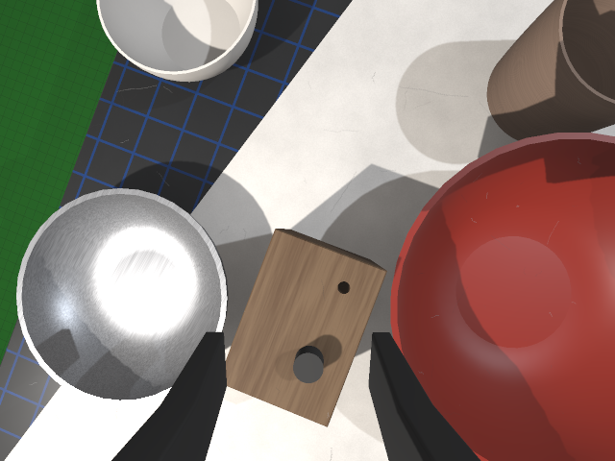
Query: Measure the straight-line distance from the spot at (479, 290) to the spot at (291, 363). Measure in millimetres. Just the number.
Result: 120
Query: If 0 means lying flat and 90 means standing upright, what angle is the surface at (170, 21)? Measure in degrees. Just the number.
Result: 0
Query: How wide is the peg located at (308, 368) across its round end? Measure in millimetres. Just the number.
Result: 12
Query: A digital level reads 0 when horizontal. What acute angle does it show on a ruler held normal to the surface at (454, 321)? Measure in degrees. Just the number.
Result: 80
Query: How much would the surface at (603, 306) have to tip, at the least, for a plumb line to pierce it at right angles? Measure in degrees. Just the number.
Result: 38
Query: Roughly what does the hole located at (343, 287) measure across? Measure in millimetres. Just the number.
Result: 5
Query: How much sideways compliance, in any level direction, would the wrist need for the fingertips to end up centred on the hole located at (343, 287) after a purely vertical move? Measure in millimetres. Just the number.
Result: 16
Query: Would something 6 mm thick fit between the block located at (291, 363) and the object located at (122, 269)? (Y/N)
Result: Y.
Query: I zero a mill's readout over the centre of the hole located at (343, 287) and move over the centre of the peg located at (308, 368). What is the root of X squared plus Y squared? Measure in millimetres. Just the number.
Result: 35
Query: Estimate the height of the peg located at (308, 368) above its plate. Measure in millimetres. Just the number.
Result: 9
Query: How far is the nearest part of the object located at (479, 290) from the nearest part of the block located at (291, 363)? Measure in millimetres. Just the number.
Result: 5
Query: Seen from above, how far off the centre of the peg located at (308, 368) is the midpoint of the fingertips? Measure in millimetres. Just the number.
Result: 24
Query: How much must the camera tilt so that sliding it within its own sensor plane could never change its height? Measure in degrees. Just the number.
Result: 3
